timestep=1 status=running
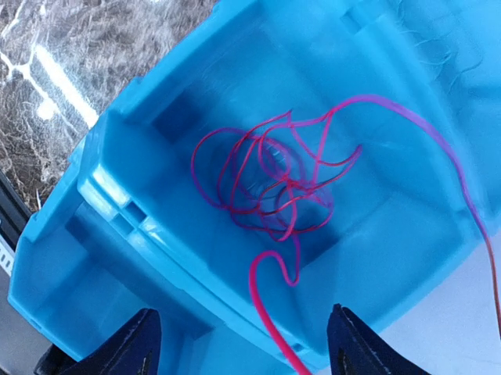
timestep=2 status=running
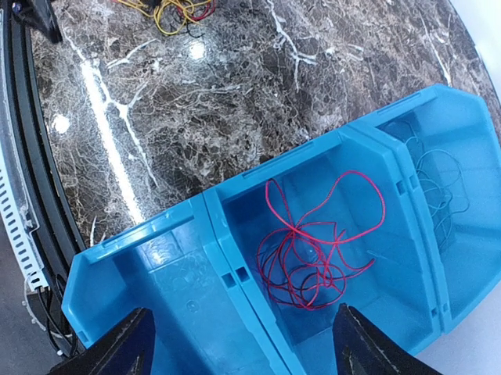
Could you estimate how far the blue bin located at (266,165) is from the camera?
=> 0.243 metres or so.
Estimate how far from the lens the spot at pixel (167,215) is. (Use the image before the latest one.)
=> About 0.136 metres from the camera.
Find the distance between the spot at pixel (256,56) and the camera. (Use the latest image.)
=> 0.294 metres, roughly.
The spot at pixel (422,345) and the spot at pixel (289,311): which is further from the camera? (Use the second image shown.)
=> The more distant is the spot at pixel (289,311).
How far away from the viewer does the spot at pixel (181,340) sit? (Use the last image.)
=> About 0.290 metres.
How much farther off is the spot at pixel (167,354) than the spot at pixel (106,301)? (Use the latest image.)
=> My estimate is 0.049 metres.
